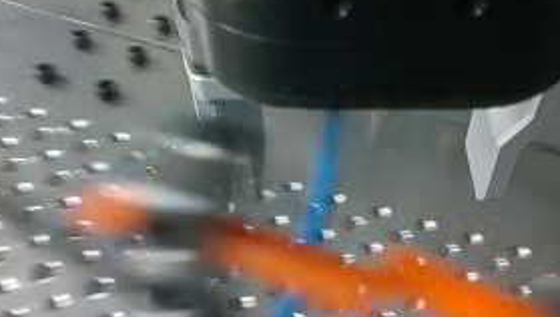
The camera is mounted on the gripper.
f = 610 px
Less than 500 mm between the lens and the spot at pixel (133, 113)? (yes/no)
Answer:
yes
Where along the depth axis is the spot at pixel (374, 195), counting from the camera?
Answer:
Somewhere near 264 mm.
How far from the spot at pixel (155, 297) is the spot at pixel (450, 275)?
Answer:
Just about 112 mm.
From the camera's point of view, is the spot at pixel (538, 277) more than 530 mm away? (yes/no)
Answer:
no
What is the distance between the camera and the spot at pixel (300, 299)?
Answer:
Around 224 mm.
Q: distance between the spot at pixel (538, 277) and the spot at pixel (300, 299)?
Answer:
That's roughly 98 mm.
